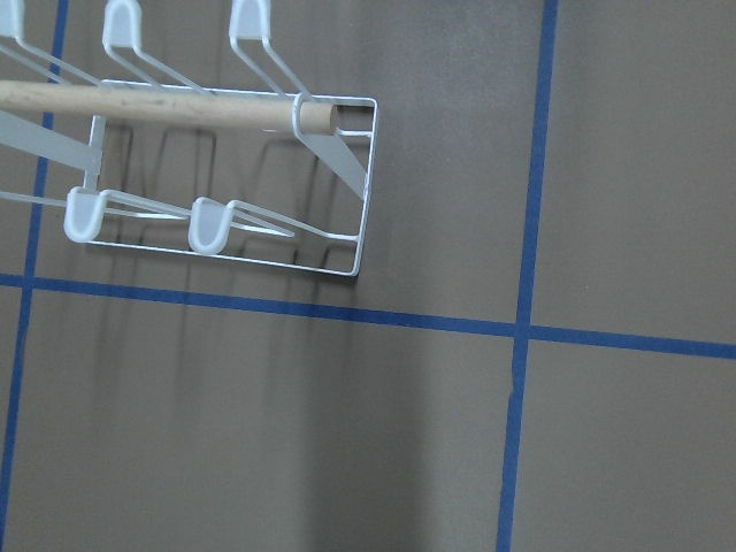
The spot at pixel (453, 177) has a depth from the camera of 391 mm.
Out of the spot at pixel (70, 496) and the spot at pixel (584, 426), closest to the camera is the spot at pixel (584, 426).
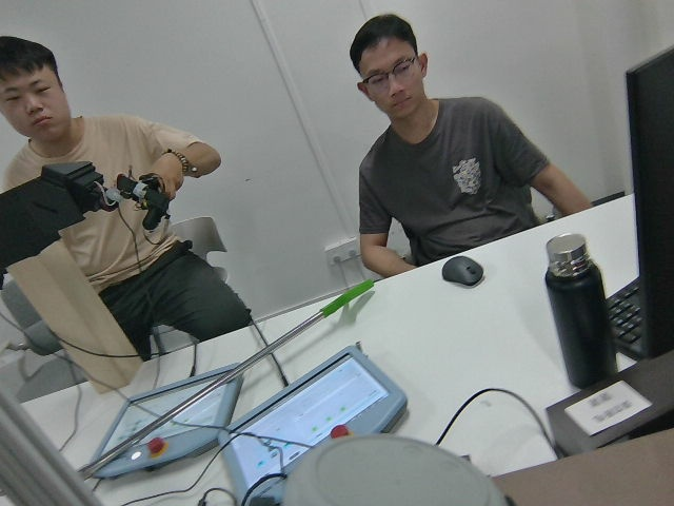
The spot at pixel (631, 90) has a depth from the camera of 393 mm.
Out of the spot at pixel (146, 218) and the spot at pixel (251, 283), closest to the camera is the spot at pixel (146, 218).
